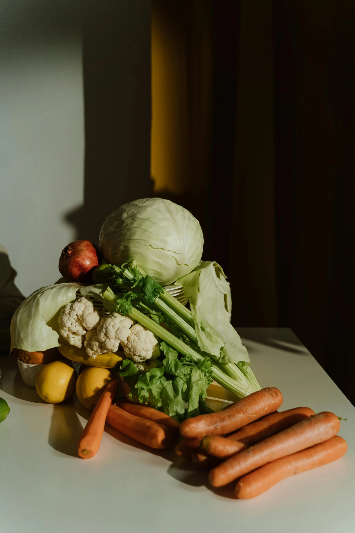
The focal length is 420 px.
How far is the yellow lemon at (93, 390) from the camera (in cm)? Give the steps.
Opposite edges: (108, 369), (83, 406)
True span ≈ 10.9 cm
Span in the image = sqrt((108 - 83)^2 + (406 - 369)^2) = 45 px
Depth = focal length * true span / span in the image = 420 * 10.9 / 45 = 101.7 cm
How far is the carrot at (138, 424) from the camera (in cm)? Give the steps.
Opposite edges: (106, 415), (171, 442)
True span ≈ 14.9 cm
Span in the image = sqrt((171 - 106)^2 + (442 - 415)^2) = 70 px
Depth = focal length * true span / span in the image = 420 * 14.9 / 70 = 89.4 cm
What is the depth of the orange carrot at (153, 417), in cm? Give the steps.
Opposite edges: (119, 403), (178, 430)
True span ≈ 14.5 cm
Span in the image = sqrt((178 - 119)^2 + (430 - 403)^2) = 65 px
Depth = focal length * true span / span in the image = 420 * 14.5 / 65 = 93.7 cm
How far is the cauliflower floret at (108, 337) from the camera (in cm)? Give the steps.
Opposite edges: (88, 354), (128, 317)
True span ≈ 13.1 cm
Span in the image = sqrt((128 - 88)^2 + (354 - 317)^2) = 54 px
Depth = focal length * true span / span in the image = 420 * 13.1 / 54 = 101.9 cm
